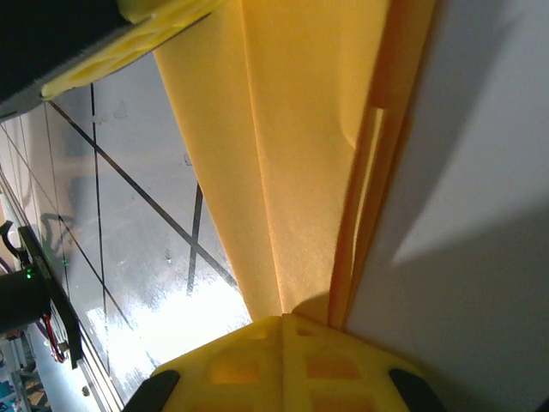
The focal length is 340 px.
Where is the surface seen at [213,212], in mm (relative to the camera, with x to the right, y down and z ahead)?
(-20, 1, 110)

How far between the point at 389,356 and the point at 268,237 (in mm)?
42

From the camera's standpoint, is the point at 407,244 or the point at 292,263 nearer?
the point at 407,244

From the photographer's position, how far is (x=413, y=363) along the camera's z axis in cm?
6.9

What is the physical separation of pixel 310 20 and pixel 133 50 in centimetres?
3.4

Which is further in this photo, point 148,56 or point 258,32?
point 148,56

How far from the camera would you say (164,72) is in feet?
0.367

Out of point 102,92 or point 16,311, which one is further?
point 16,311

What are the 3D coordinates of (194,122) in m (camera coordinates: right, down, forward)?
(-0.025, -0.027, 0.106)

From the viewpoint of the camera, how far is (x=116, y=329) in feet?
0.757

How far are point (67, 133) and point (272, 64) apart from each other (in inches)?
7.58

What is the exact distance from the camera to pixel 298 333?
79 millimetres

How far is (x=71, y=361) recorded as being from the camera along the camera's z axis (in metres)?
0.345

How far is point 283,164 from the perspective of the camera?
0.267 ft

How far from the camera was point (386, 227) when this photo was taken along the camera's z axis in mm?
67

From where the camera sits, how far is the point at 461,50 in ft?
0.169

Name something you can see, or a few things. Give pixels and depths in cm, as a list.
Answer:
- layered paper (300,154): 7.7 cm
